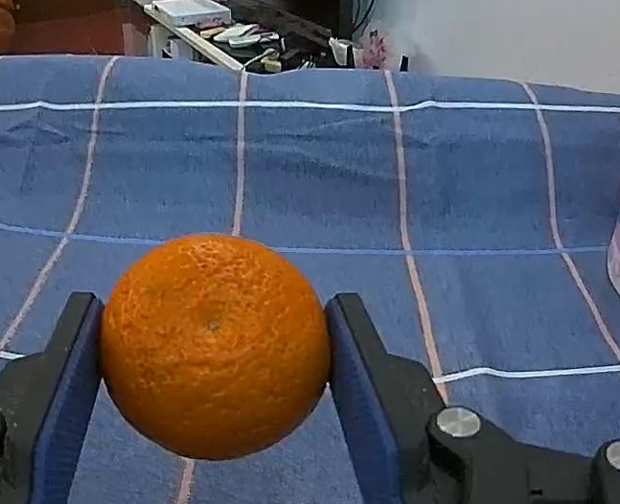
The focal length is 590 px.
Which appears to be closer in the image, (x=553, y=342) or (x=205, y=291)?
(x=205, y=291)

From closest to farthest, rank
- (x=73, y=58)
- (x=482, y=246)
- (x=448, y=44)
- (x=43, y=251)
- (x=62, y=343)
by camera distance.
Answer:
1. (x=62, y=343)
2. (x=43, y=251)
3. (x=482, y=246)
4. (x=73, y=58)
5. (x=448, y=44)

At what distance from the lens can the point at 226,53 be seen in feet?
5.45

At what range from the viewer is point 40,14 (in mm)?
3710

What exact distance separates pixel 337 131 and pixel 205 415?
0.25 metres

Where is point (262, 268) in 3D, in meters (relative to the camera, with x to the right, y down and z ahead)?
(-0.009, 0.003, 0.113)

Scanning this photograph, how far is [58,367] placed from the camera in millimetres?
88

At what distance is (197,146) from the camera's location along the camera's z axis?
32.5 centimetres

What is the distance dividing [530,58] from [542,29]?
7.3 centimetres

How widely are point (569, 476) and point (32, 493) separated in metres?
0.07

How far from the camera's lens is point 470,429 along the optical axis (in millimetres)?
80

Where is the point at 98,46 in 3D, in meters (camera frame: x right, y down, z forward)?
(-1.271, -1.234, 3.243)

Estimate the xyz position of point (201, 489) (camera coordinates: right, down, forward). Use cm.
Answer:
(-3.2, 7.9, 18.2)

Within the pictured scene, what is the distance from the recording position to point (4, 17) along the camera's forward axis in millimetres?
2699

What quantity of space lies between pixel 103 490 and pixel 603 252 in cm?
27.3

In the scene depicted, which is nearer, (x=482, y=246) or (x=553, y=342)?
(x=553, y=342)

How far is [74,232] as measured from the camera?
0.30 metres

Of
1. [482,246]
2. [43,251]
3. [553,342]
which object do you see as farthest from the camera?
[482,246]

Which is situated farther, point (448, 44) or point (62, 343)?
point (448, 44)

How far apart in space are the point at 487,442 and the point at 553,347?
0.609ft

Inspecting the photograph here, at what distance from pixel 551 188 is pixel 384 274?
0.384 ft

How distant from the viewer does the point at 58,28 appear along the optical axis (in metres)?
3.60

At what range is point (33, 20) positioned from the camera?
3.69 metres
